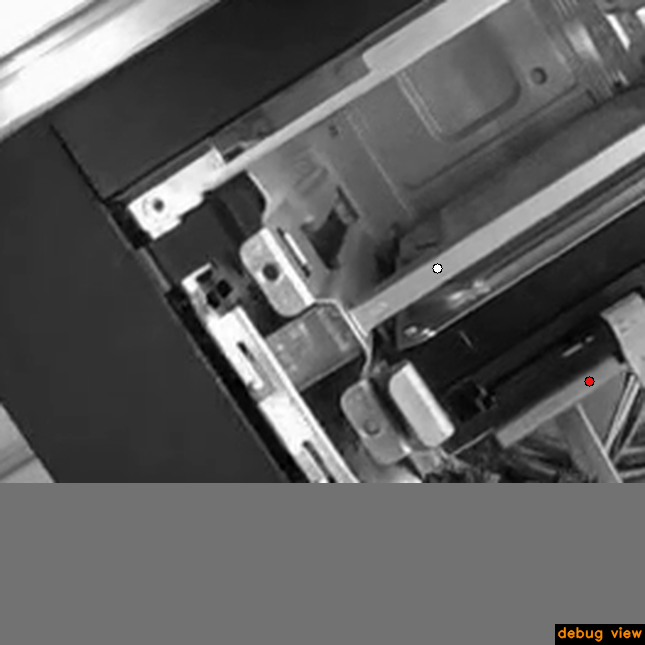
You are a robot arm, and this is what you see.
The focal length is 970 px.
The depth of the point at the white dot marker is 19.3 cm.
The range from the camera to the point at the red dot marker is 19.9 cm.
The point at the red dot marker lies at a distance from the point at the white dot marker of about 4.0 cm.
